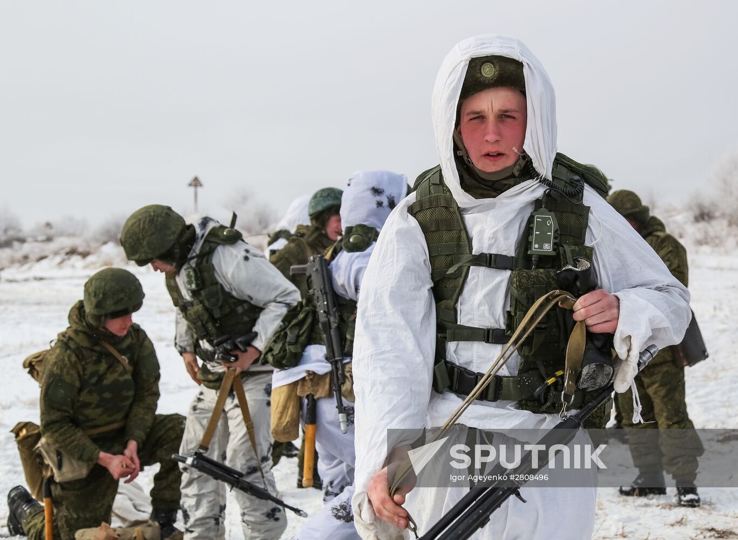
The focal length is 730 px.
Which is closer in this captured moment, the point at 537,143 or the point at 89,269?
the point at 537,143

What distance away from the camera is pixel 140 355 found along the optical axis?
4.65 meters

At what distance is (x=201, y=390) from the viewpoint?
454cm

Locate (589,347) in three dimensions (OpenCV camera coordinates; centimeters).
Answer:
(57, 20, 190)

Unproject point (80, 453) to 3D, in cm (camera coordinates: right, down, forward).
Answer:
(-165, 105, 418)

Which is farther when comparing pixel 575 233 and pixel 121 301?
pixel 121 301

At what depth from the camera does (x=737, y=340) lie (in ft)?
31.4

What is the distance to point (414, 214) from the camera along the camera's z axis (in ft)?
7.07

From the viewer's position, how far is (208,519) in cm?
419

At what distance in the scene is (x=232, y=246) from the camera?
4379 mm

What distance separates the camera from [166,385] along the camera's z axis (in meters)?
8.65

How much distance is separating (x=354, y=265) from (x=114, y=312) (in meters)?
1.60

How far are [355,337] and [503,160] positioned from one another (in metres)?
0.65

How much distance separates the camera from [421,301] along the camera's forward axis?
81.2 inches

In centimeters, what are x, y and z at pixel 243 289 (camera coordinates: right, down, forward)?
(-74, 11, 432)

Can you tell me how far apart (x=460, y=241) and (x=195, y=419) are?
289cm

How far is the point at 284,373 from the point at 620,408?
283cm

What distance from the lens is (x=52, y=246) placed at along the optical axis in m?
38.6

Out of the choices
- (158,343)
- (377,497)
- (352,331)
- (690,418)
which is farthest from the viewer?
(158,343)

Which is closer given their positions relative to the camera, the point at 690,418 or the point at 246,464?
the point at 246,464

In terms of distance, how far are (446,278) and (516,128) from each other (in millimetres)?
460

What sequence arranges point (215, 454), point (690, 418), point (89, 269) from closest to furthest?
point (215, 454) < point (690, 418) < point (89, 269)

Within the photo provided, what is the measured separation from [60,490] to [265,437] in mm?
1254
